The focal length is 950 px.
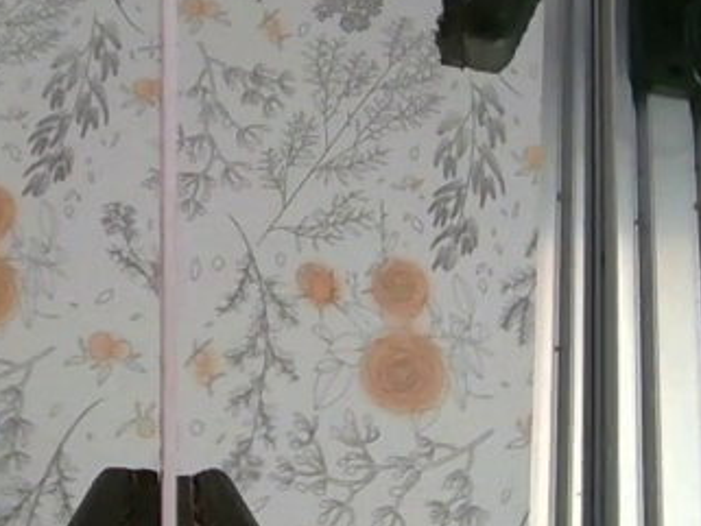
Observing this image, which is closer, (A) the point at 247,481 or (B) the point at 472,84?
(A) the point at 247,481

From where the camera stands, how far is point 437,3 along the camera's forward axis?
53.0cm

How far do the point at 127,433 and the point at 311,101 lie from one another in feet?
0.635

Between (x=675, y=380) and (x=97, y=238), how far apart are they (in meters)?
0.278

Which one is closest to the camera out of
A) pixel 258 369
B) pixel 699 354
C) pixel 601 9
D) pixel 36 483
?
pixel 36 483

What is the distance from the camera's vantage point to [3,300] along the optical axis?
42.7cm

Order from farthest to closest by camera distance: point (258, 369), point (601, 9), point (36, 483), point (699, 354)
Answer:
point (601, 9), point (699, 354), point (258, 369), point (36, 483)

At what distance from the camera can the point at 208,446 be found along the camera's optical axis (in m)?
0.428

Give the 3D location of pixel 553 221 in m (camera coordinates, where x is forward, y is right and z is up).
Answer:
(0.500, 0.097, 0.022)

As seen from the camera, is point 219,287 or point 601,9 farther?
point 601,9

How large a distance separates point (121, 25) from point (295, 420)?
0.738 feet

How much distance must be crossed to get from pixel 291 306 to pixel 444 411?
0.273 ft

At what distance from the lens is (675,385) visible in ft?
1.583

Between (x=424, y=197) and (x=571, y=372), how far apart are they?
0.346 ft

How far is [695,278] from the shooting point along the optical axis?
19.81 inches

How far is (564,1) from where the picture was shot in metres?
0.548

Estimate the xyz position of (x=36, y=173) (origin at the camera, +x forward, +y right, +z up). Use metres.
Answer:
(0.451, -0.156, 0.044)

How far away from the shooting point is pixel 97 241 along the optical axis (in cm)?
44.7

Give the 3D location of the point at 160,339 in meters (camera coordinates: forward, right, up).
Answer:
(0.436, -0.089, -0.036)

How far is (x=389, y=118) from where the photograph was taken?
50.1 centimetres

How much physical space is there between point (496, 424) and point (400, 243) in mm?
94

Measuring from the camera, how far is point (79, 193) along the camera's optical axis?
1.484ft

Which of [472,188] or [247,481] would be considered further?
[472,188]
